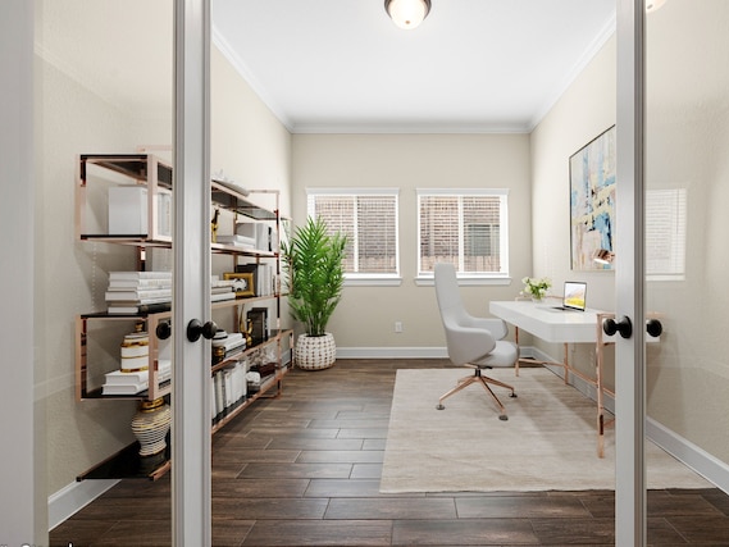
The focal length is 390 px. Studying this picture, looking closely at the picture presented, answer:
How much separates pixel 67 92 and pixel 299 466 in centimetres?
200

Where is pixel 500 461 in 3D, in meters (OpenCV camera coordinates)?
(0.77, 1.06, 2.14)

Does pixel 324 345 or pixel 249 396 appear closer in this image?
pixel 249 396

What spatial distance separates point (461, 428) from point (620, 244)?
1.92 metres

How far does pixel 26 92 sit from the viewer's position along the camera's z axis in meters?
0.64

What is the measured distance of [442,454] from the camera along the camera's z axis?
7.43 feet

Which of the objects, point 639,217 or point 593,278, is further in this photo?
point 593,278

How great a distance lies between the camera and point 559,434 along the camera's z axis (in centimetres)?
248

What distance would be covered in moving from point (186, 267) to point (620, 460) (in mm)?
1349

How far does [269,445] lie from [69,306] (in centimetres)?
192

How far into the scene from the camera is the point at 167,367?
3.55 ft

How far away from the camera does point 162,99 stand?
1.07 meters

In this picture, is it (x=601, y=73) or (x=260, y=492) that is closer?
(x=260, y=492)

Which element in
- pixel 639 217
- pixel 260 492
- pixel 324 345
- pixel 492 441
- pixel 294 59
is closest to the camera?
pixel 639 217

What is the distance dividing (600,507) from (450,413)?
1285 mm

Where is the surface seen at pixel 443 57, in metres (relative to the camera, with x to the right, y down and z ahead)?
(0.70, -1.89, 3.34)

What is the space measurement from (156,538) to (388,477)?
1234mm

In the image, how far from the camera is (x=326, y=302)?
4464 mm

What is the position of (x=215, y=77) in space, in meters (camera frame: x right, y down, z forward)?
(-1.15, -1.52, 3.05)

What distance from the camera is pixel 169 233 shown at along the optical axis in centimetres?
108

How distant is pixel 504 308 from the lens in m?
3.51

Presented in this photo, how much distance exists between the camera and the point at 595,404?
9.95 ft

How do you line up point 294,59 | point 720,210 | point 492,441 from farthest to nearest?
1. point 294,59
2. point 492,441
3. point 720,210
